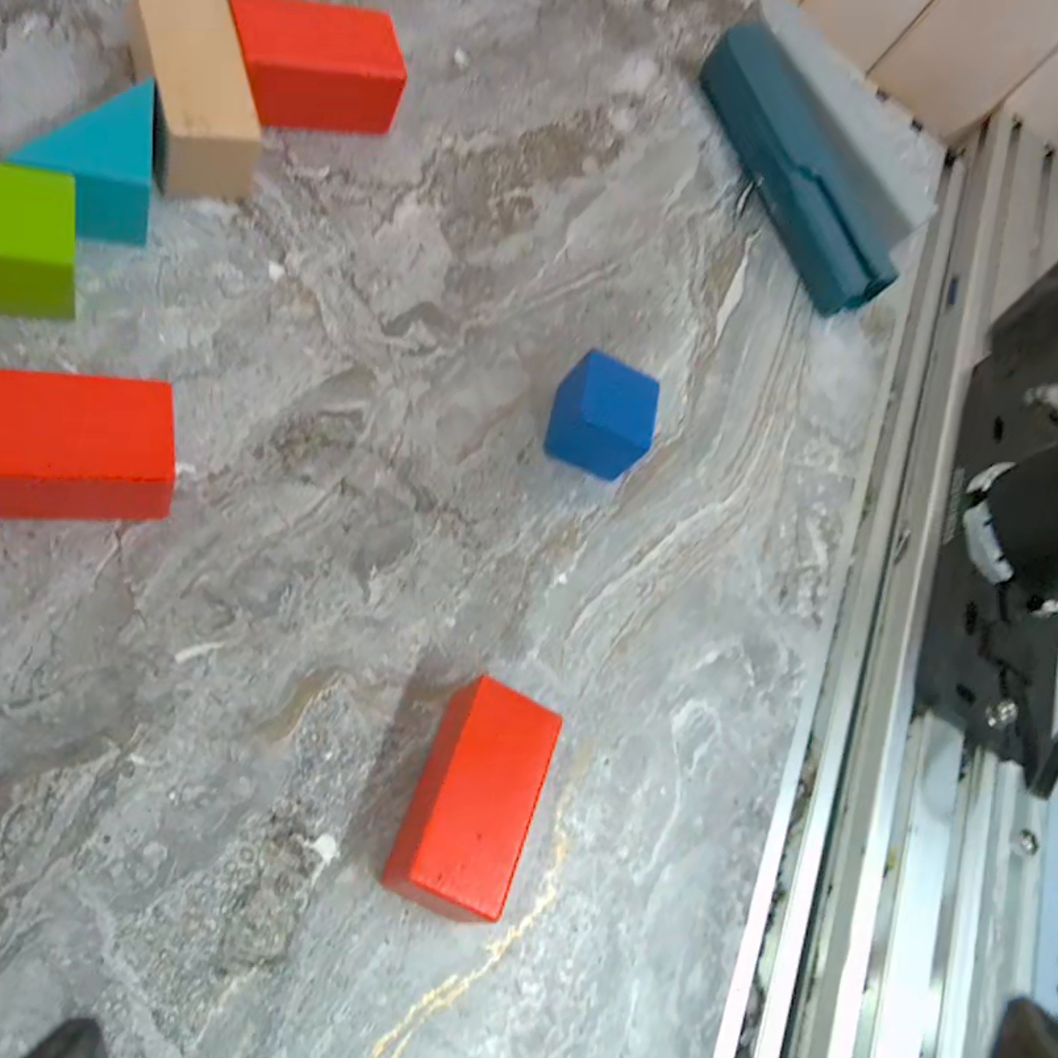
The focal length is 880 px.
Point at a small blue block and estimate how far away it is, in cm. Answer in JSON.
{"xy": [602, 429], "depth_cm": 31.4}
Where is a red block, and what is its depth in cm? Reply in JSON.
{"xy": [32, 445], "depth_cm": 22.7}
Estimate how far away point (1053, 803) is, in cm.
38.6
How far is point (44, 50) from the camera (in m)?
0.297
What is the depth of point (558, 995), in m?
0.268
